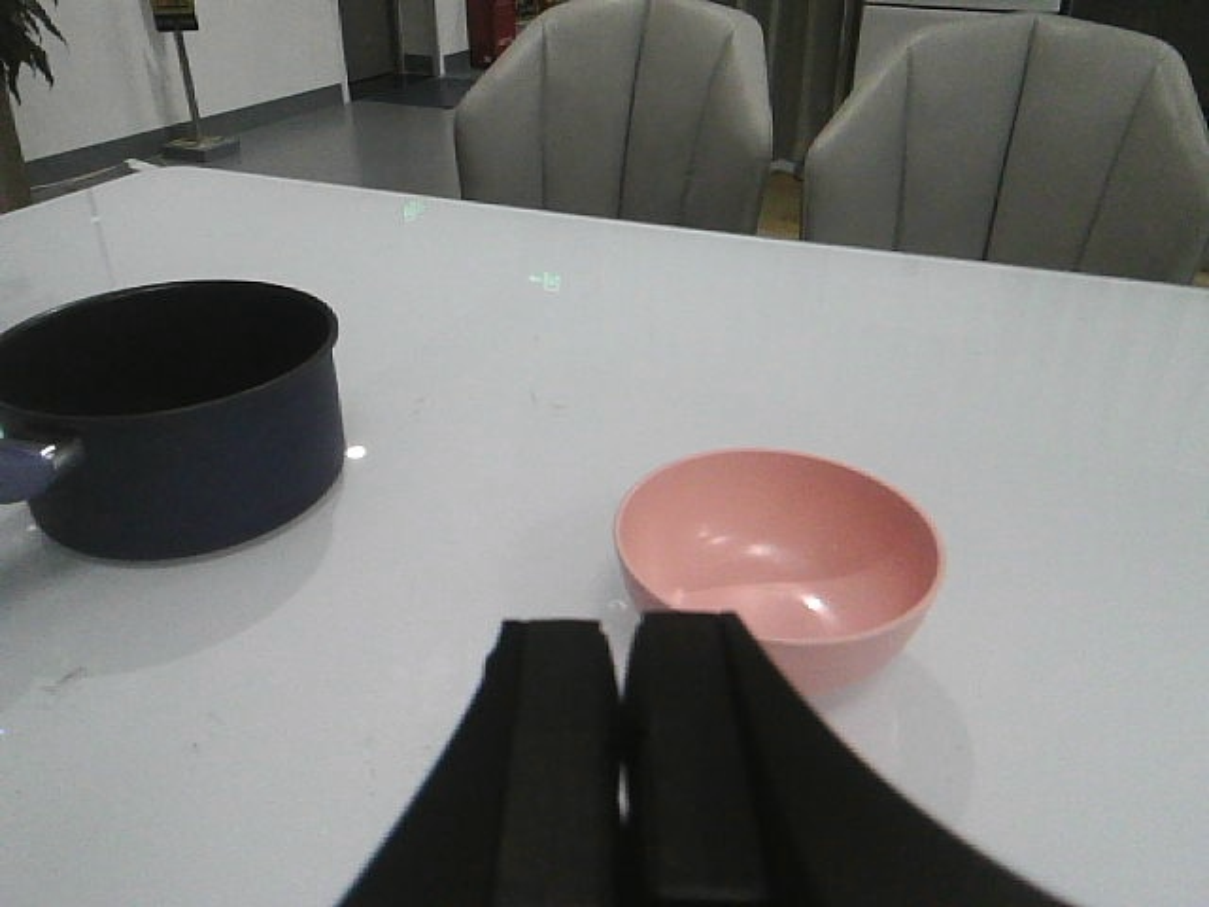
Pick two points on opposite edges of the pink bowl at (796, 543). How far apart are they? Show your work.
True size ≈ 13.4 cm
Edge pixels: (642, 482), (915, 627)
Size in pixels = √((915 − 642)² + (627 − 482)²) = 309 px
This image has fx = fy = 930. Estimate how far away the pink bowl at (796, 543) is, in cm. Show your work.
Depth = focal length × true size ÷ size in pixels = 930 × 13.4 ÷ 309 = 40.3 cm
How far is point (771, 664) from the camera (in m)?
0.104
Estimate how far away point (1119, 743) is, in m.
0.368
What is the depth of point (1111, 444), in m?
0.571
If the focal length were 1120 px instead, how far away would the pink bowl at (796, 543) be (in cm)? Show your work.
Depth = focal length × true size ÷ size in pixels = 1120 × 13.4 ÷ 309 = 48.6 cm
